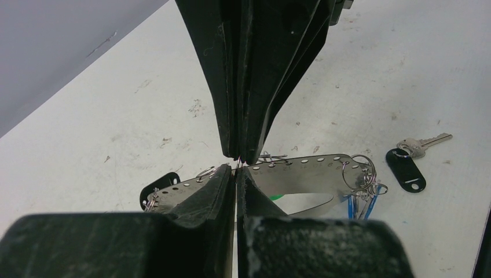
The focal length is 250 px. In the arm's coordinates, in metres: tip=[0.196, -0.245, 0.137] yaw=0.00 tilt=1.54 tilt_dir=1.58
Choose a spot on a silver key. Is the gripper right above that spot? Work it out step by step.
Silver key: at (416, 146)
Spot straight below the gripper: (235, 170)
Error right in the image ≈ 0.159 m
Error up in the image ≈ 0.077 m
Image right, in the arm's axes = (cos(yaw), sin(yaw)) = (cos(0.00), sin(0.00)) = (1.000, 0.000)
Image up, in the arm's axes = (-sin(yaw), cos(yaw)) = (0.000, 1.000)
Move = error right * image right + error up * image up = 0.159 * (1.000, 0.000) + 0.077 * (0.000, 1.000) = (0.159, 0.077) m
Target = tip + move = (0.196, -0.245) + (0.159, 0.077) = (0.355, -0.168) m
Distance to move = sqrt(0.159^2 + 0.077^2) = 0.177 m
Lined up (within 0.02 m)? 0.177 >= 0.02, so no
